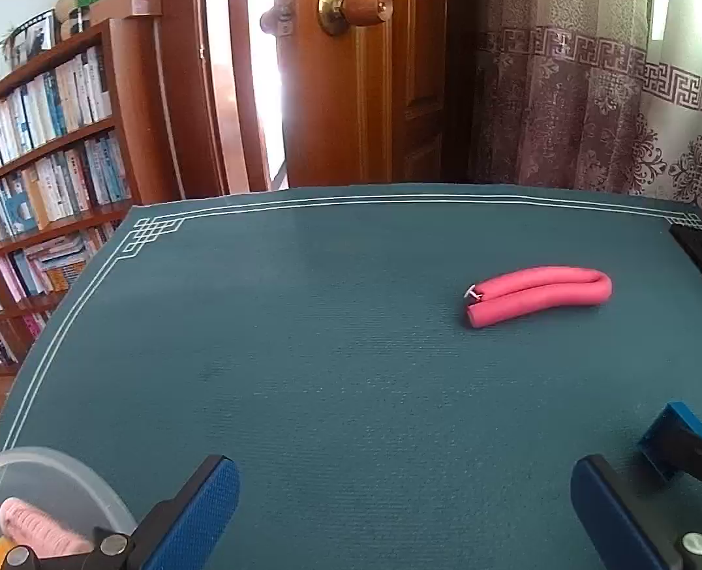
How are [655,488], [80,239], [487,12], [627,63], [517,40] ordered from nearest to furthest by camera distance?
[655,488] < [627,63] < [517,40] < [487,12] < [80,239]

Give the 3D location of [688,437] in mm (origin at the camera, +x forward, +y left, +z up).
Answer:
(125, -154, -65)

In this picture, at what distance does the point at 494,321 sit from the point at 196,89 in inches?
42.89

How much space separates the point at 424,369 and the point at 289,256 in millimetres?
165

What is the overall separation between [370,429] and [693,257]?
388 mm

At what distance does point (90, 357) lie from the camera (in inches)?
10.39

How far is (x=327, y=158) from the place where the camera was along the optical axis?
1.709 feet

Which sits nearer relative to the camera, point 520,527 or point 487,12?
point 520,527

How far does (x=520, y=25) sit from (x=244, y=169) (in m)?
1.065

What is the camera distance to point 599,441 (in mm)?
175

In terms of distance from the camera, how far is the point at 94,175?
3.126 feet

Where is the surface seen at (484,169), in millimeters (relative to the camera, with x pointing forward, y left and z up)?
(754, -260, 240)

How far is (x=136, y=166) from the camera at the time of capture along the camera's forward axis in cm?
89.2

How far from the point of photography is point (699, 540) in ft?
0.151

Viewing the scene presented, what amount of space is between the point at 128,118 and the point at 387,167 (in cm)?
68.0

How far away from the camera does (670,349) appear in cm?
22.0

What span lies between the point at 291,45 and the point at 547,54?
333 millimetres

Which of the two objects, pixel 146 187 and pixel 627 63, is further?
pixel 146 187

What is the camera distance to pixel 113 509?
0.444 ft

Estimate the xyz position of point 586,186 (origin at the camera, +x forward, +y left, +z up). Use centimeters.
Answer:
(49.3, -33.0, 15.3)

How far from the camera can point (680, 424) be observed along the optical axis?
13.6cm

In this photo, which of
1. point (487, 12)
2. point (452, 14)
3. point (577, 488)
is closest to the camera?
point (577, 488)

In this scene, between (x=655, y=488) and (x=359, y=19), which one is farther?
(x=359, y=19)
